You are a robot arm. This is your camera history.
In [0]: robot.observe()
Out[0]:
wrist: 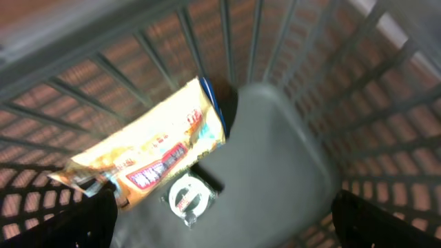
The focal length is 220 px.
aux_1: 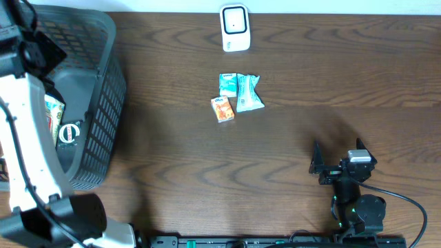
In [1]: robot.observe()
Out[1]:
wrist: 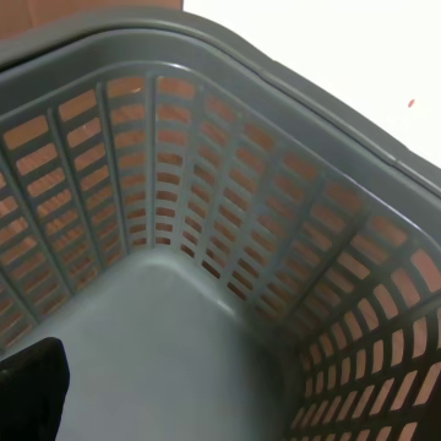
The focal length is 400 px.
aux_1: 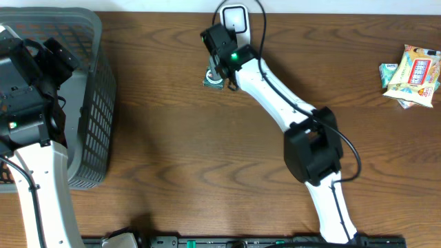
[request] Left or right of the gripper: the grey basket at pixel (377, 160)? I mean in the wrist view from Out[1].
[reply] right
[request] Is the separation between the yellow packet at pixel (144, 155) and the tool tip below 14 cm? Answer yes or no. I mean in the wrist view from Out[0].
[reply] no
